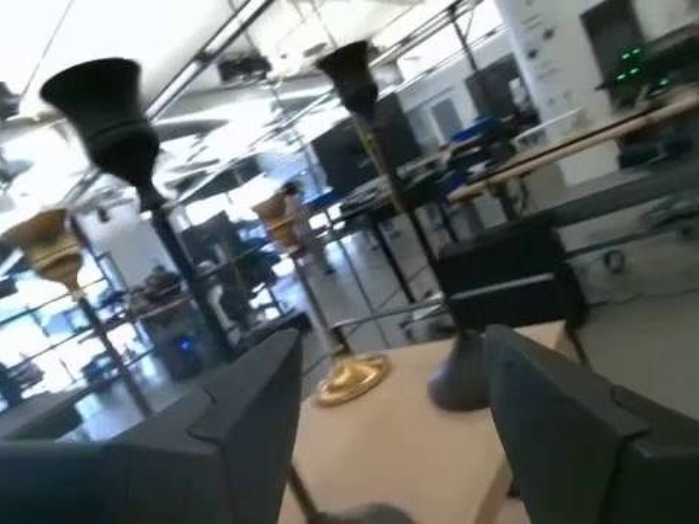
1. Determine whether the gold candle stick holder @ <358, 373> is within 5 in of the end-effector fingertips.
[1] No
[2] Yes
[1] No
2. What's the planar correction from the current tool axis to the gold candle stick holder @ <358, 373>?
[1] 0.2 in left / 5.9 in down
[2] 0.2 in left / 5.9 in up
[1] 0.2 in left / 5.9 in down
